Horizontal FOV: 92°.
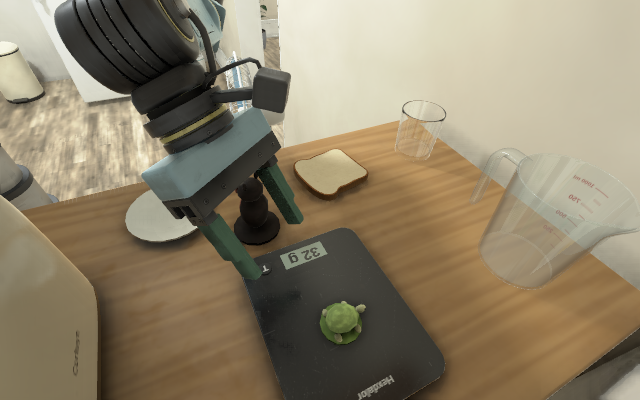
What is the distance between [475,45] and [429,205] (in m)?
0.324

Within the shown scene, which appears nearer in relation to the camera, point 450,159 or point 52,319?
point 52,319

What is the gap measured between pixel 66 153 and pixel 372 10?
209.2 cm

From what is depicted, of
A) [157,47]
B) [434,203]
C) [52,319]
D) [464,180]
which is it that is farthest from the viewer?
[464,180]

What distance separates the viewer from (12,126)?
2.147 metres

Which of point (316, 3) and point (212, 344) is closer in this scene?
point (212, 344)

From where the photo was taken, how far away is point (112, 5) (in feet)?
0.646

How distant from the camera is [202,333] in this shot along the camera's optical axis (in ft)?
1.172

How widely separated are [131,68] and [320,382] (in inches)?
12.58

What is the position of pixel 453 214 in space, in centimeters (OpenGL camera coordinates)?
(22.0, -2.4, -51.0)

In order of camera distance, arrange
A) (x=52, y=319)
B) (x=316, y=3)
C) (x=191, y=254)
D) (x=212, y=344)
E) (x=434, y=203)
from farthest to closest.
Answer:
(x=316, y=3), (x=434, y=203), (x=191, y=254), (x=212, y=344), (x=52, y=319)

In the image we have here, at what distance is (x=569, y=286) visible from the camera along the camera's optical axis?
16.60 inches

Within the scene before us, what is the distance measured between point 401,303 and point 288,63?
1347 mm

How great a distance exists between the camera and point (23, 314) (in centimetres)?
23.3

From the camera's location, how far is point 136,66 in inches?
8.62

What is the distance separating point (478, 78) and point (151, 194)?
24.62 inches

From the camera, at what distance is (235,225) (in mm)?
465

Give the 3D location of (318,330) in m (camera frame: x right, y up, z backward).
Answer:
(-0.002, -0.146, -0.347)

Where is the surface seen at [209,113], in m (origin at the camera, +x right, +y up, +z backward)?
(-0.087, 0.068, -0.243)

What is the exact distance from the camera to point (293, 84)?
147.3 centimetres

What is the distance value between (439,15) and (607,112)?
0.362 metres

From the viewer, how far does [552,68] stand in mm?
478

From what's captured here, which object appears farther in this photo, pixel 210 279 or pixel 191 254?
pixel 191 254
